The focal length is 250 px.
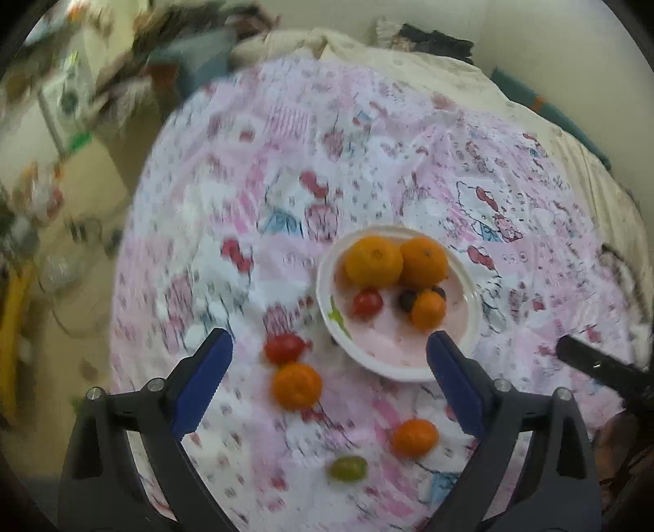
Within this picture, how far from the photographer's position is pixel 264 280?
0.255 meters

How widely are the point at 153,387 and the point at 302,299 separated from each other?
19.7 centimetres

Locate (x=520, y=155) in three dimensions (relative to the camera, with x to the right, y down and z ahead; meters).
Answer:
(0.572, -0.319, 0.535)

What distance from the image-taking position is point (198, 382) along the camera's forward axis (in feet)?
0.245

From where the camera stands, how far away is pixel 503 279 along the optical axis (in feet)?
0.980

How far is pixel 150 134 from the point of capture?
1.629 ft

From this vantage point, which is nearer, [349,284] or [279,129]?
[349,284]

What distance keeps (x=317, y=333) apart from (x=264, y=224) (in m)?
0.144

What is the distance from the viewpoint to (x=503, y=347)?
0.243 metres

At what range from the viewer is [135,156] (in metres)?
0.551

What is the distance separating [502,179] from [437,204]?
23.2 centimetres

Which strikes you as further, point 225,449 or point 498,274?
point 498,274

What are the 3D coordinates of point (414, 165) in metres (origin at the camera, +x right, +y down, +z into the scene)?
(0.150, -0.169, 0.398)

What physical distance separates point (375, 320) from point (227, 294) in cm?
15.9

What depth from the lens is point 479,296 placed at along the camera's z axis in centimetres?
28.3

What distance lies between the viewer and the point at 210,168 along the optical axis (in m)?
0.320

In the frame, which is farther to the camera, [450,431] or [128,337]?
[128,337]

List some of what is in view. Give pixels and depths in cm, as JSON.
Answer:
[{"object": "green grape", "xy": [348, 468], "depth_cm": 16.0}, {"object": "white plate", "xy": [469, 323], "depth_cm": 25.4}, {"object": "red tomato", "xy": [366, 303], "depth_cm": 25.3}]
